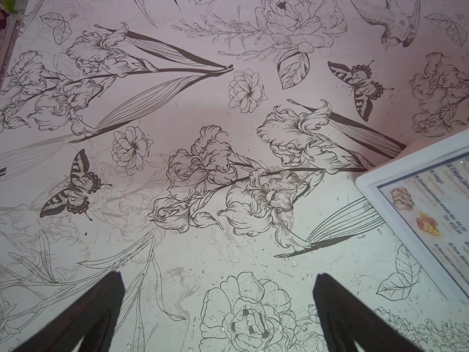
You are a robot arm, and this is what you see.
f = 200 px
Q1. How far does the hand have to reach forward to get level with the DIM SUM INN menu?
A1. 0.088m

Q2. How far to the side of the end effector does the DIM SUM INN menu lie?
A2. 0.213m to the right

